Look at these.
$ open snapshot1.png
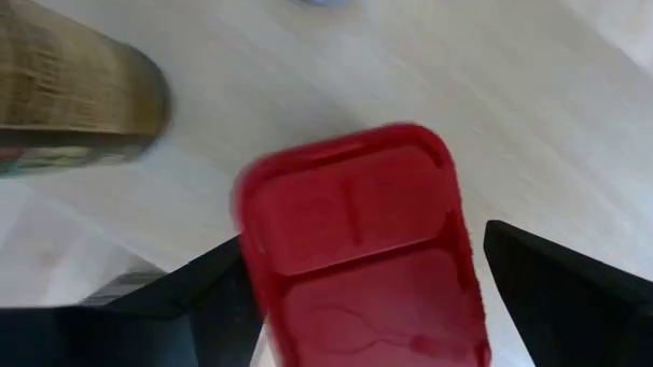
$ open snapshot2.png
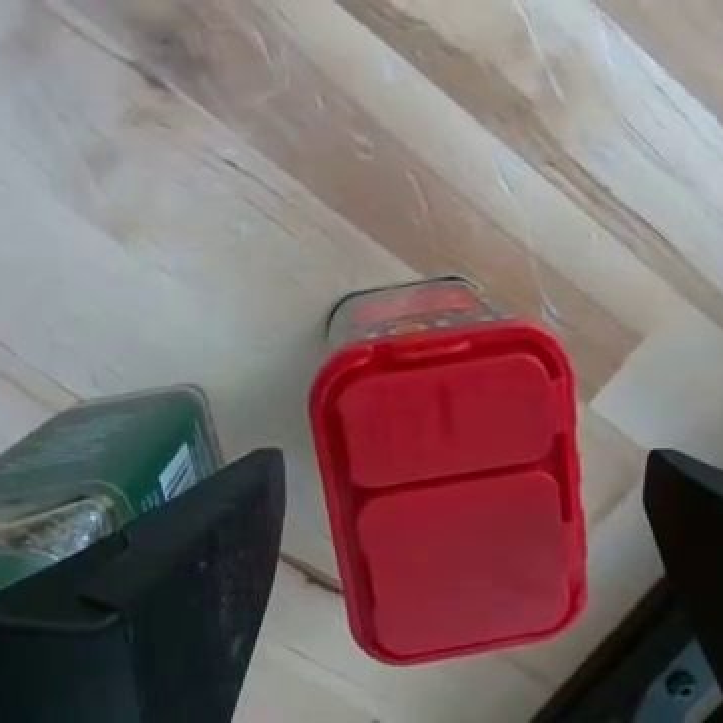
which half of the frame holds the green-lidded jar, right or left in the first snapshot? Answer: Left
